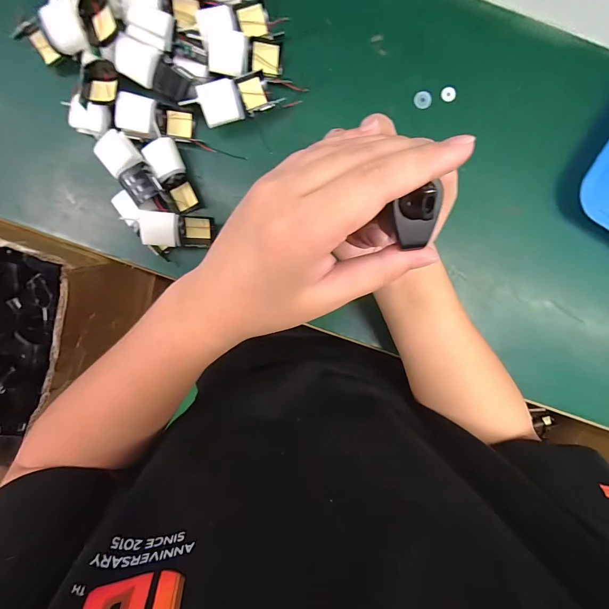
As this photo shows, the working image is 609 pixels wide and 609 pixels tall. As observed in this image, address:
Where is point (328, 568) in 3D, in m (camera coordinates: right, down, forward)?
(0.014, 0.151, 0.186)

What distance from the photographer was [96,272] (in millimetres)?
372

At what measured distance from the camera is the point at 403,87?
0.359 m

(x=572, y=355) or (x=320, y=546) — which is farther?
(x=572, y=355)

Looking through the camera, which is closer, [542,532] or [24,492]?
[542,532]

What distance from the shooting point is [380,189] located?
13.7cm

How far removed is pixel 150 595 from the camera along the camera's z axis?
0.532 ft

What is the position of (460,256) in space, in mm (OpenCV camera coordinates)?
(183, -57, 382)

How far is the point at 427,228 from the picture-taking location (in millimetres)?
163

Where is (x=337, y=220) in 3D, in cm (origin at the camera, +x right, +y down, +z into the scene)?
(1.4, -3.6, 14.0)

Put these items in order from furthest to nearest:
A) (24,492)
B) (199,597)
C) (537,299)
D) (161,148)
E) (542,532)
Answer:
(537,299) > (161,148) > (24,492) > (542,532) > (199,597)

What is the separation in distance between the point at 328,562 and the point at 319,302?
152mm

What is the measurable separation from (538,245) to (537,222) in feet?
0.087

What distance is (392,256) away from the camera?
6.85 inches

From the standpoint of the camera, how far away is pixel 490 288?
0.389m

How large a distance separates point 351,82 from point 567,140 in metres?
0.242

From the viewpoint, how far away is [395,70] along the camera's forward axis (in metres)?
0.356

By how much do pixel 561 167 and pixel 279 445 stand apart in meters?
0.412

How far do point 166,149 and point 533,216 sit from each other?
1.356ft

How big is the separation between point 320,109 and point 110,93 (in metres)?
0.221

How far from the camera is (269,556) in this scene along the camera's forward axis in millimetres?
184

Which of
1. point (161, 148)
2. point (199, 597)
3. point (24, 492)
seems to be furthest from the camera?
point (161, 148)
